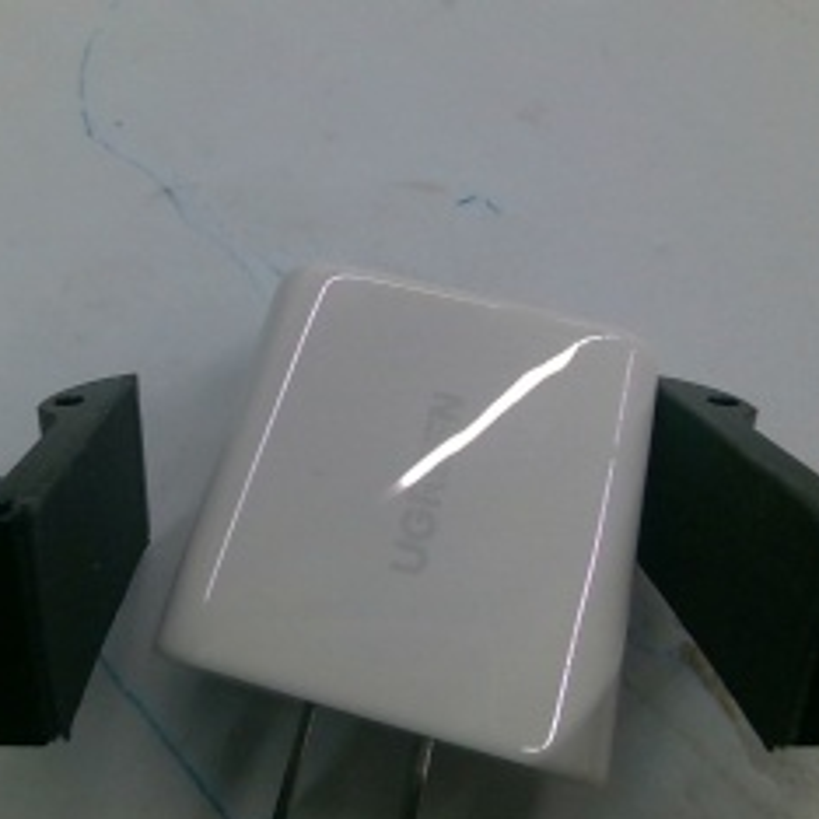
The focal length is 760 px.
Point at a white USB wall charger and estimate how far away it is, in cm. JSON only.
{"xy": [407, 568], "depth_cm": 7.7}
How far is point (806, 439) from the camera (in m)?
0.11
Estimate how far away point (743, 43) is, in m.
0.14
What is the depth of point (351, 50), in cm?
14.2
